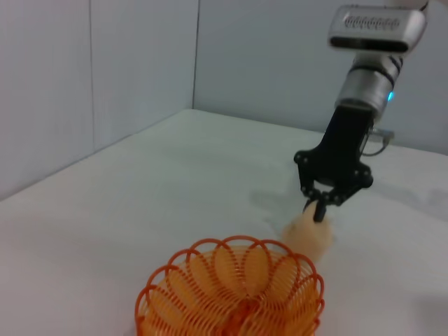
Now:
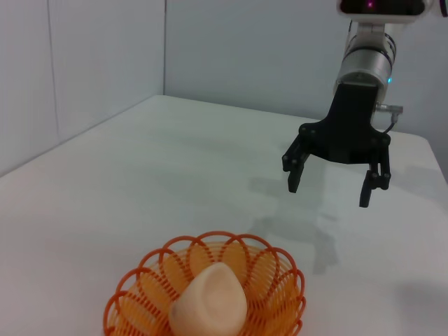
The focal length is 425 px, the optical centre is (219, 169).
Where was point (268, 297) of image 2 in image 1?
[288, 300]
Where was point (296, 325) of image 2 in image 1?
[314, 323]
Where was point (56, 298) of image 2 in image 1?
[90, 291]
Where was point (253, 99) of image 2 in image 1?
[279, 114]
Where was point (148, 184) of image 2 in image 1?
[176, 191]
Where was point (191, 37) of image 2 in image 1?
[221, 54]
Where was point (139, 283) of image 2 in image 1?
[168, 279]
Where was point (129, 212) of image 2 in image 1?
[158, 216]
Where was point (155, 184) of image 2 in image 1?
[182, 191]
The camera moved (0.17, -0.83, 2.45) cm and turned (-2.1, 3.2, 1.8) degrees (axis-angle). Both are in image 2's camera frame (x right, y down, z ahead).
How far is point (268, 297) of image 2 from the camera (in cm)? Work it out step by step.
In image 1: (288, 300)
Lens distortion: small
With the camera's turn undone = (288, 300) rotated by (2.1, -3.2, -1.8) degrees = (267, 280)
Shift in y = 280 - 297 = -17 px
Pixels from centre = 280 - 169 = 111 px
Depth = (focal length * move down - pixels from centre * move ahead) / shift = (425 * (-0.83) - 111 * 2.45) / (-17) = (-352.75 - 271.95) / (-17) = -624.7 / (-17) = 36.7 cm
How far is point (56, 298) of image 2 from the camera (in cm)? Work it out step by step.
In image 1: (90, 291)
Lens distortion: small
With the camera's turn undone = (90, 291) rotated by (2.1, -3.2, -1.8) degrees = (69, 281)
Shift in y = 281 - 298 = -17 px
Pixels from centre = 281 - 169 = 112 px
Depth = (focal length * move down - pixels from centre * move ahead) / shift = (425 * (-0.83) - 112 * 2.45) / (-17) = (-352.75 - 274.4) / (-17) = -627.15 / (-17) = 36.9 cm
